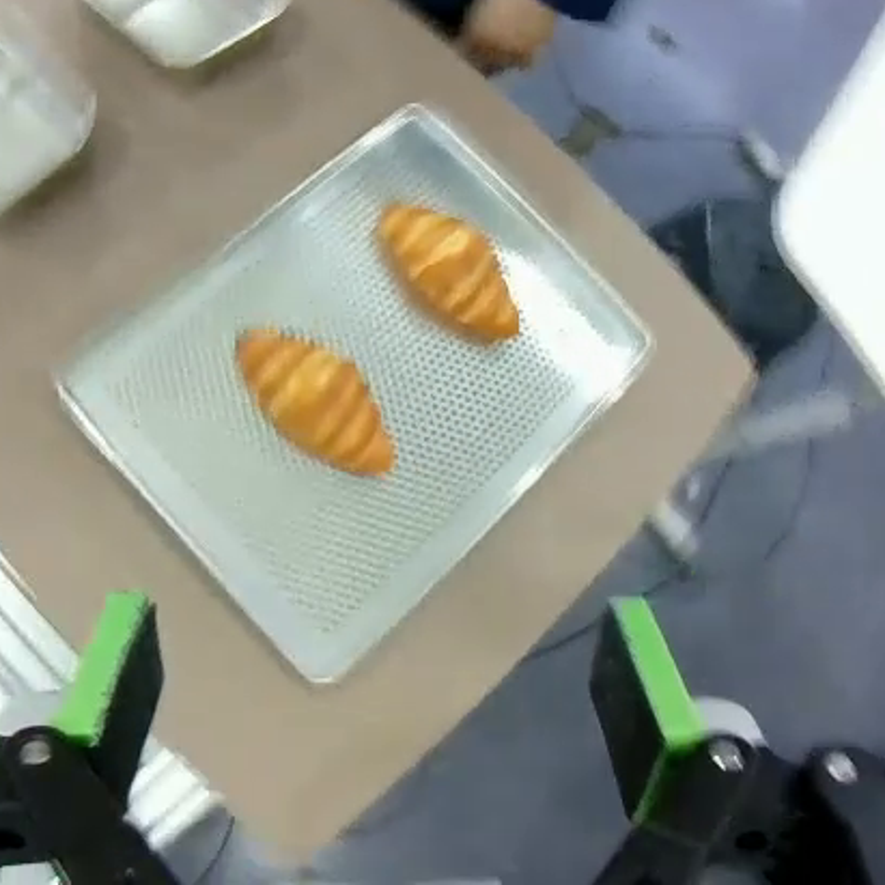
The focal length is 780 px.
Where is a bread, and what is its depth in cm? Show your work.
Location: (446, 261)
Opposite edges: (390, 205), (518, 333)
Span in pixels = sqrt((518 - 390)^2 + (333 - 205)^2) = 181 px
Actual span ≈ 14.6 cm
Distance = focal length * actual span / span in pixels = 780 * 14.6 / 181 = 62.9 cm
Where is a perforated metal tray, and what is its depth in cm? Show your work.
Location: (326, 556)
Opposite edges: (233, 242), (495, 523)
Span in pixels = sqrt((495 - 233)^2 + (523 - 242)^2) = 384 px
Actual span ≈ 30.5 cm
Distance = focal length * actual span / span in pixels = 780 * 30.5 / 384 = 62.0 cm
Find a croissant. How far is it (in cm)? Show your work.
Location: (306, 388)
Opposite edges: (237, 357), (390, 440)
Span in pixels = sqrt((390 - 237)^2 + (440 - 357)^2) = 174 px
Actual span ≈ 12.9 cm
Distance = focal length * actual span / span in pixels = 780 * 12.9 / 174 = 57.8 cm
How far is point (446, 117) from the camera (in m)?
0.691
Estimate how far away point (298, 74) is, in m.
0.669
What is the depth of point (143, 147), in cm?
62.0
